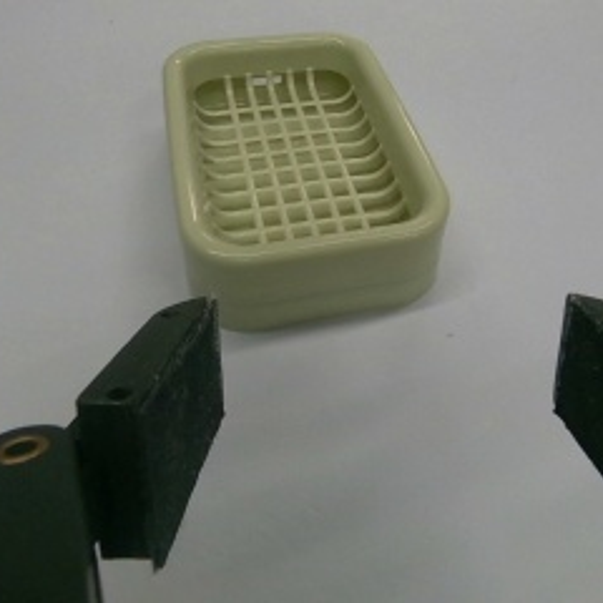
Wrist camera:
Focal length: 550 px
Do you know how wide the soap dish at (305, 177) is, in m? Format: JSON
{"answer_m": 0.083}

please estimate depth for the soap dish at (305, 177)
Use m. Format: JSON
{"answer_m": 0.203}

